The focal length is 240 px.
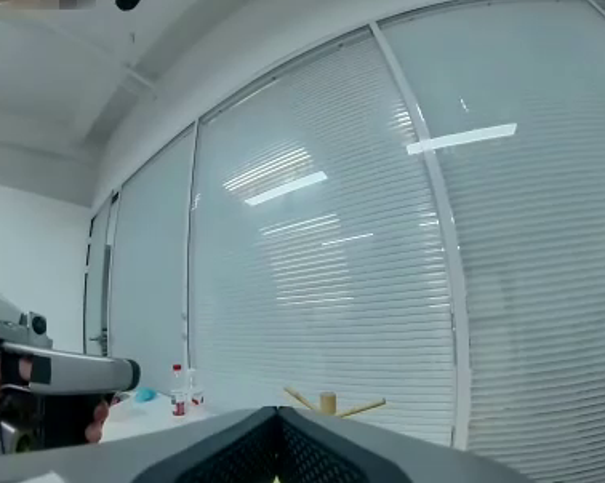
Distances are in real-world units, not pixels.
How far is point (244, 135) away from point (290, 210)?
522 mm

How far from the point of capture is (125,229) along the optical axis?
1.599m

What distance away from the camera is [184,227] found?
1.170 metres

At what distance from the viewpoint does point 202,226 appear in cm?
111.7

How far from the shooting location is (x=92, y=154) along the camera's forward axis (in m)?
2.463

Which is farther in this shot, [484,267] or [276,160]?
[276,160]

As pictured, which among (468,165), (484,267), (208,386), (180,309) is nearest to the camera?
(484,267)

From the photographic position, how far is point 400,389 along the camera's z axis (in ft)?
1.883

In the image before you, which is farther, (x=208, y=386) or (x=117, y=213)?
(x=117, y=213)

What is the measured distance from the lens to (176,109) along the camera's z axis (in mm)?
1599

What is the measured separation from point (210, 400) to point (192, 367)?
0.182m

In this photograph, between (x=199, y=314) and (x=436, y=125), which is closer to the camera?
(x=436, y=125)

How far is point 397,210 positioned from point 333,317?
38.0 centimetres

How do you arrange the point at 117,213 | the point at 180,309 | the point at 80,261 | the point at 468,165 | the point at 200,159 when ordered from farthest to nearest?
the point at 80,261
the point at 117,213
the point at 200,159
the point at 180,309
the point at 468,165

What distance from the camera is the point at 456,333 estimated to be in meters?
0.530

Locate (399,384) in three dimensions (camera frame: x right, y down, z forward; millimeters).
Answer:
(282, 393, 579)

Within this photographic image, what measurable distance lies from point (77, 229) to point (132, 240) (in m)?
1.451

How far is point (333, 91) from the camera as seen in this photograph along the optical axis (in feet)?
3.101

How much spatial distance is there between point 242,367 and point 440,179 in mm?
929

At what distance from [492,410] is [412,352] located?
27.0 centimetres

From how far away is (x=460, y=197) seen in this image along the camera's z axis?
62.8 centimetres

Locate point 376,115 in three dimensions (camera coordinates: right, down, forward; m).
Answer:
(0.261, -0.449, 0.822)

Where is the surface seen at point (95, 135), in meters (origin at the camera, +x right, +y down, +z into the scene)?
(-2.552, -1.473, 2.424)
